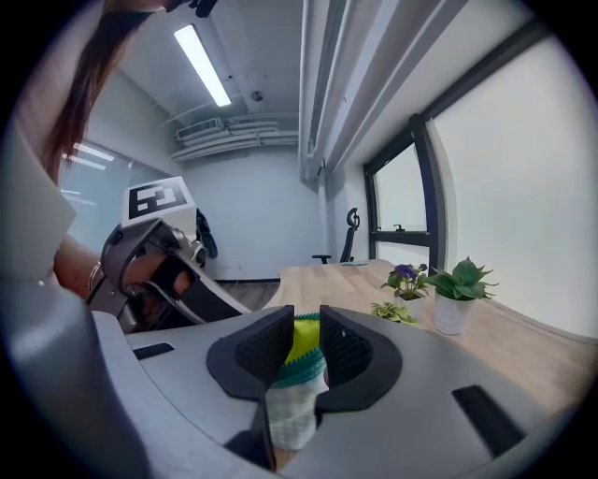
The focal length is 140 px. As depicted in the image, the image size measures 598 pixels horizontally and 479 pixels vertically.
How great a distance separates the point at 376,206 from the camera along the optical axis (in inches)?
61.23

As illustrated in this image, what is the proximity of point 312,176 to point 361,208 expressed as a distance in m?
1.221

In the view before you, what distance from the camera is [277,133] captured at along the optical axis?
2.160 metres

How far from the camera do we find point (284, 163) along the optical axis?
2.625 meters

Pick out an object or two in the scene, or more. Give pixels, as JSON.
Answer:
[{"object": "pouch", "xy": [302, 371]}]

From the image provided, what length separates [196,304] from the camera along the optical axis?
8.9 cm

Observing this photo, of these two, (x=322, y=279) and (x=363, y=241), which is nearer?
(x=322, y=279)

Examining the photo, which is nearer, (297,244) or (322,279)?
(322,279)

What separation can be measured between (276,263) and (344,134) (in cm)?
234.9

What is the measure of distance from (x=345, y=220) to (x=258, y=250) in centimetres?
173.1

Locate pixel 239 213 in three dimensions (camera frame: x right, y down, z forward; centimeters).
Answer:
(-127.7, -45.7, 262.8)

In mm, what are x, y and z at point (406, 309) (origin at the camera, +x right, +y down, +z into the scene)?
(221, 156, 246)

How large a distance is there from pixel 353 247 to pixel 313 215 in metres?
1.221

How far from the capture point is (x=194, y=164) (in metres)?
2.561

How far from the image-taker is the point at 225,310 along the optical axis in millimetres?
94

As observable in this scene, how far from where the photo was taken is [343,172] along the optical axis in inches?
67.49

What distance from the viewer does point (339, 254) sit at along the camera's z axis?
7.069 ft
